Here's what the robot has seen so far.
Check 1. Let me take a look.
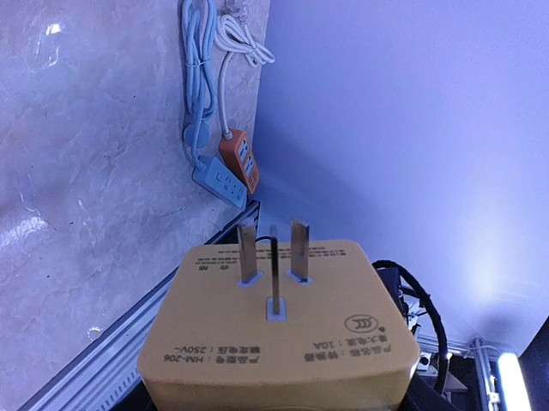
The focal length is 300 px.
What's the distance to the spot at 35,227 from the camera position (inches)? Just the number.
8.2

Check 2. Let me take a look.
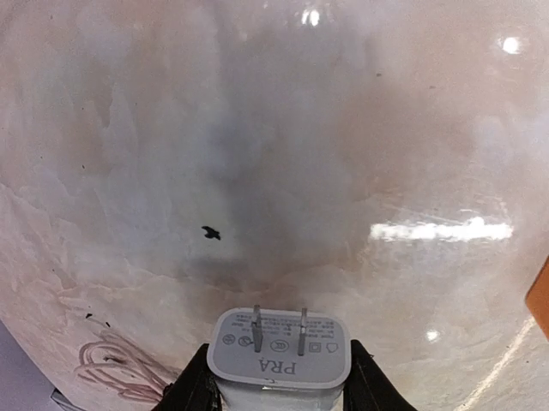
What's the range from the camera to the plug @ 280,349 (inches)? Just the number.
3.2

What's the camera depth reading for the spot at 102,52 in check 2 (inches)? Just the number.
3.0

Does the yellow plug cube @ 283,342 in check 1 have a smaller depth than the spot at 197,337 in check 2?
Yes

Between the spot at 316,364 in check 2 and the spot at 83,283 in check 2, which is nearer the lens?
spot at 316,364 in check 2

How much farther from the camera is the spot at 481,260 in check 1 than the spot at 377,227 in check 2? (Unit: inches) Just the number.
21.0

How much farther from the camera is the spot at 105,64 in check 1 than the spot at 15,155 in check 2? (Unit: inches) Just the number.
5.5

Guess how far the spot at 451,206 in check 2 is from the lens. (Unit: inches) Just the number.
3.5

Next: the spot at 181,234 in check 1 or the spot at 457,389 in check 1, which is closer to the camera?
spot at 181,234 in check 1

